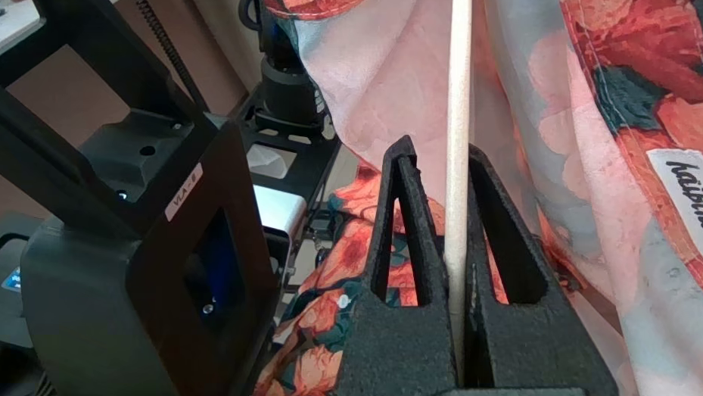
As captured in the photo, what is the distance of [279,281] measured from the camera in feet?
1.763

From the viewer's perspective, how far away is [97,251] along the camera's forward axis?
274 mm

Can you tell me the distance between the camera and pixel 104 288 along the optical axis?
0.906 ft

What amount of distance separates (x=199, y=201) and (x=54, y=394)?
0.838ft

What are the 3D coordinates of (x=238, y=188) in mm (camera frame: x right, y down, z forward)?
(-87, -8, 388)

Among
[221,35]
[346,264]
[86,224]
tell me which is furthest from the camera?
[221,35]

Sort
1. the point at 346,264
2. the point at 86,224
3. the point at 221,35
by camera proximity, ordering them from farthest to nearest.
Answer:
the point at 221,35 → the point at 346,264 → the point at 86,224

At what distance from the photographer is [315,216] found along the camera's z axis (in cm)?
58.9

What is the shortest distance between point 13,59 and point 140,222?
99 millimetres

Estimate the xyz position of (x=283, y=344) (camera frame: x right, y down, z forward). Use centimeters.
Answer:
(-6.3, 13.8, 47.1)

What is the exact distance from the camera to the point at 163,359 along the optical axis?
33.2cm

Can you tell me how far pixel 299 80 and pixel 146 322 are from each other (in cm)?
40.1

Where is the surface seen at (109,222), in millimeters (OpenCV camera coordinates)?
(-126, 12, 266)

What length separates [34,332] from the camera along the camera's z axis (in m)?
0.338

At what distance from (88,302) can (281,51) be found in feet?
1.312

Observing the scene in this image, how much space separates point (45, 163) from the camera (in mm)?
242

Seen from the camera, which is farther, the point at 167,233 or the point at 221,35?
the point at 221,35

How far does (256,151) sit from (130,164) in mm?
386

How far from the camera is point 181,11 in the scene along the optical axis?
1.605 metres

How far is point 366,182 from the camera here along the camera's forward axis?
565 millimetres

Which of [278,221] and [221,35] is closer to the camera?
[278,221]

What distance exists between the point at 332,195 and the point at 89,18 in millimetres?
352
